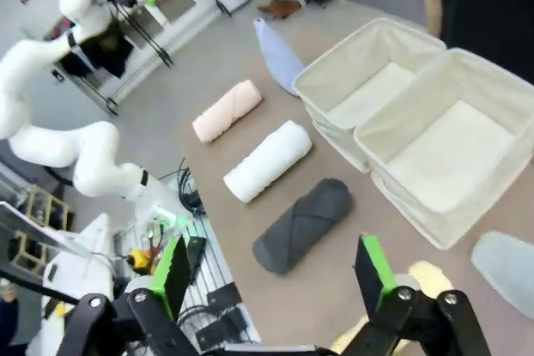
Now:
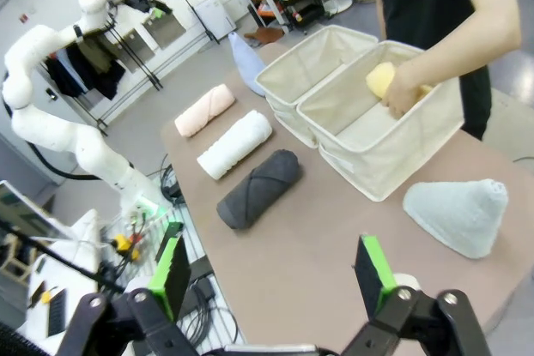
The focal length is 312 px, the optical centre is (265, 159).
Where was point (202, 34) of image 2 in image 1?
[213, 7]
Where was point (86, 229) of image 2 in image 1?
[98, 237]
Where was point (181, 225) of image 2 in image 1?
[204, 241]
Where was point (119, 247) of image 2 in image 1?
[136, 265]
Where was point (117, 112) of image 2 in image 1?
[127, 91]
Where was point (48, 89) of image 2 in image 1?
[54, 71]
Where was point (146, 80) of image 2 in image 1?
[156, 56]
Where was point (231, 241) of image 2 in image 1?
[268, 281]
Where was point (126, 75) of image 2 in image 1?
[135, 52]
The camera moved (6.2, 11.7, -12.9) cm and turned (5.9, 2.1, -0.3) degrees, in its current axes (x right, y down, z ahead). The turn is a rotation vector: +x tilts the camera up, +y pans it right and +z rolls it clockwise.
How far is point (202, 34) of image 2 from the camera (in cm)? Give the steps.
Match in image 1: (213, 7)
Lens distortion: too large to triangulate
Depth by eye: about 430.5 cm
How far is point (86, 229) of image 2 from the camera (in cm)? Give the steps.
Match in image 1: (98, 237)
Lens distortion: too large to triangulate
Depth by eye: about 117.9 cm
